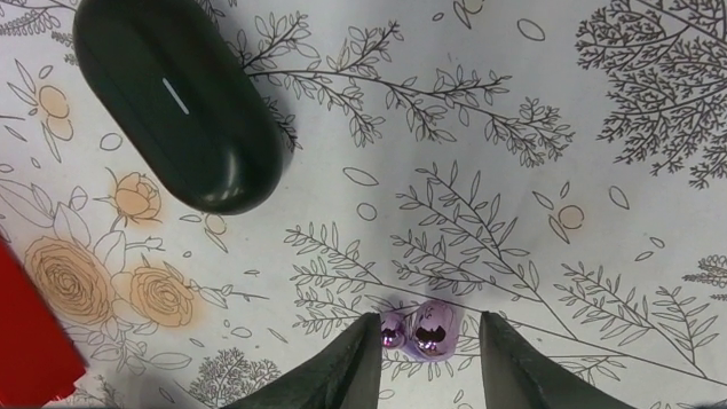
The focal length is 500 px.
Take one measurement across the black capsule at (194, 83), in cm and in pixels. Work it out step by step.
True size ≈ 3.8 cm
Edges: (123, 131), (235, 56)
Apparent size = √((235 − 123)² + (131 − 56)²) = 135 px
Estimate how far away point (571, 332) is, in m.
0.16
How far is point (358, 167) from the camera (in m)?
0.15
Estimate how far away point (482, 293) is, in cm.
16.1
